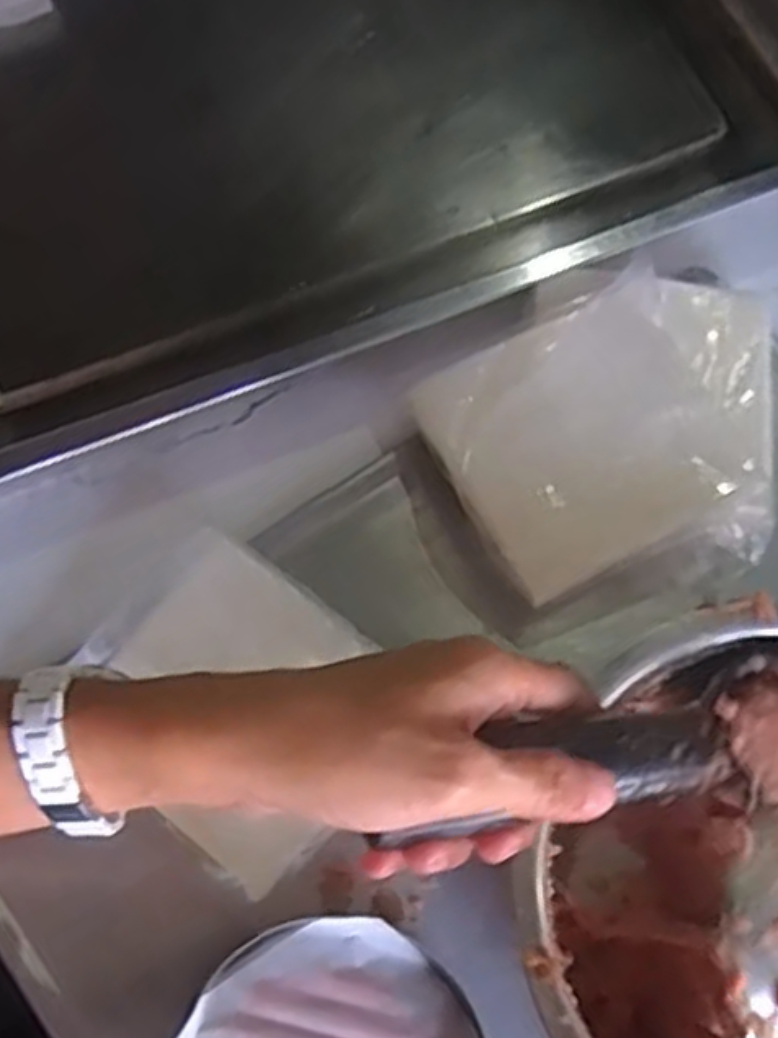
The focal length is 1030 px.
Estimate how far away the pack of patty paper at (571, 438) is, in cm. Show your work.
Opposite edges: (411, 415), (773, 415)
Physical size ≈ 16.4 cm
Size in pixels = 773 − 411 = 362 px
Depth = focal length × physical size ÷ size in pixels = 1030 × 16.4 ÷ 362 = 46.7 cm
